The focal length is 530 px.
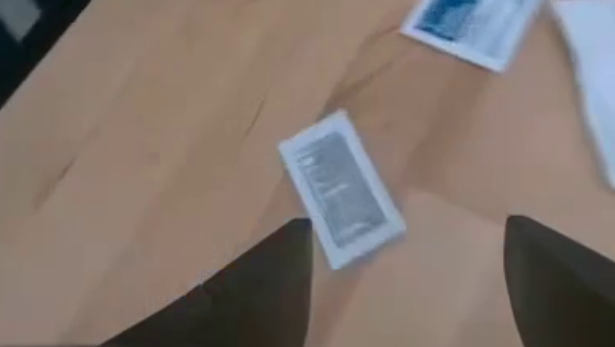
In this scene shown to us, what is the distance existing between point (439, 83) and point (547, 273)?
0.493 feet

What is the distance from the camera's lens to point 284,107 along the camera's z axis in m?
0.235

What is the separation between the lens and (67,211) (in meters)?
0.242

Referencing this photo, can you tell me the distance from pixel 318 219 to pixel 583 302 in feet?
0.474

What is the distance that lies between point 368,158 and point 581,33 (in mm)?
108

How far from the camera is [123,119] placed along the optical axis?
0.254 meters

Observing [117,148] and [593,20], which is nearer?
[593,20]

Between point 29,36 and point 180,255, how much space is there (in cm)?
15.6

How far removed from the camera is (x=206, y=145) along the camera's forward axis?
9.36 inches

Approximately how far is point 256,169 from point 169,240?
0.151 feet

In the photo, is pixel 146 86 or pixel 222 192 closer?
pixel 222 192

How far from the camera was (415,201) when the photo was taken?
205 mm

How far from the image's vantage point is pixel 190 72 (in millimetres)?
254

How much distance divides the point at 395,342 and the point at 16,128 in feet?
0.674

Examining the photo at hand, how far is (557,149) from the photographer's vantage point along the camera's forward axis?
199 millimetres

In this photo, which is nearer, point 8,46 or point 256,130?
point 256,130

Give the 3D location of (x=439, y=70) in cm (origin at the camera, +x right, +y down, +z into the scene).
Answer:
(5.8, -4.5, 22.3)

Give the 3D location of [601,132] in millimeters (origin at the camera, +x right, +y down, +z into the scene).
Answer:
(117, -16, 196)

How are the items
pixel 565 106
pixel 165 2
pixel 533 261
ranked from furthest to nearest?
pixel 165 2, pixel 565 106, pixel 533 261

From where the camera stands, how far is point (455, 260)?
194 millimetres

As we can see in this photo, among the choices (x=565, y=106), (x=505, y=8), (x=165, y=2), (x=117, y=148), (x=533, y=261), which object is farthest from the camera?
(x=165, y=2)

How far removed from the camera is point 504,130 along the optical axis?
207 mm

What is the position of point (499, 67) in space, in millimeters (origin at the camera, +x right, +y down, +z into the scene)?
(83, -46, 217)
